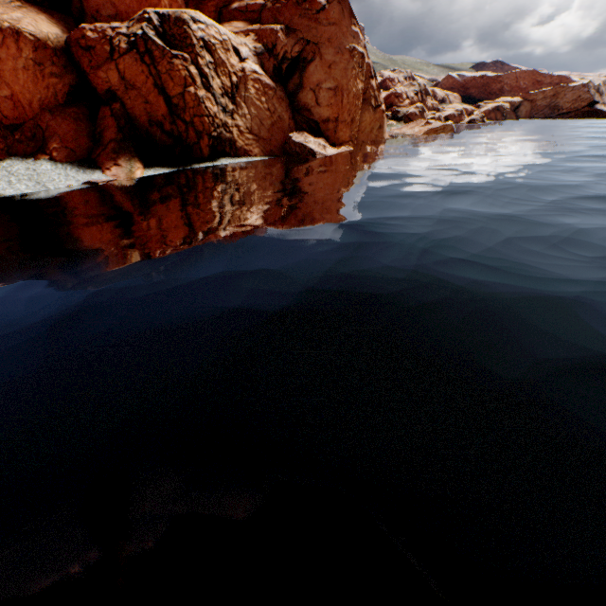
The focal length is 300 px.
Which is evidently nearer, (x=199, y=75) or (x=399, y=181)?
(x=399, y=181)

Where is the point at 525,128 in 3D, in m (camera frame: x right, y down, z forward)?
(46.36, -36.32, 63.00)

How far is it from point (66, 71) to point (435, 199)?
43292mm

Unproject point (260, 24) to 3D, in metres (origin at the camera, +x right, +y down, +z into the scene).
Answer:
(-6.31, -41.76, 45.38)

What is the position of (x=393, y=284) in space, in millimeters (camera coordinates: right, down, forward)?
(3714, -758, 12445)

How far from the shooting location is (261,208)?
21922 mm

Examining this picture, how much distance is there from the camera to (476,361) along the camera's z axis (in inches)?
345

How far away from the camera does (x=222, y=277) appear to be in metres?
13.5

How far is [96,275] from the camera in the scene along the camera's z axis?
14109 mm

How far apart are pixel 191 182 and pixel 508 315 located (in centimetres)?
2974

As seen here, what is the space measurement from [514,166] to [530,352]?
103 ft

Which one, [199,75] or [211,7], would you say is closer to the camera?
[199,75]

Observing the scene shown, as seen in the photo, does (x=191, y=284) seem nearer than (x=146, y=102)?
Yes

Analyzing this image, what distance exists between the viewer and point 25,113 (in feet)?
116

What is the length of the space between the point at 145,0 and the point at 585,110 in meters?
96.1

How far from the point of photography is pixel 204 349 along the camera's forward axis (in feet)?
31.4

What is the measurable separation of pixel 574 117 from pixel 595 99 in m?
4.55

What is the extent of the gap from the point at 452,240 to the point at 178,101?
36.8 m

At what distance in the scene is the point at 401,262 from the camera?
46.1ft

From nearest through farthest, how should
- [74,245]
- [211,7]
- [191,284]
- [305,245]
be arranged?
[191,284] → [305,245] → [74,245] → [211,7]

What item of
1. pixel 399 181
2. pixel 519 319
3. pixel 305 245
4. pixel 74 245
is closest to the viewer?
pixel 519 319

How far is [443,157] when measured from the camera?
122 ft

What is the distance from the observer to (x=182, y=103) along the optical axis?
3634cm
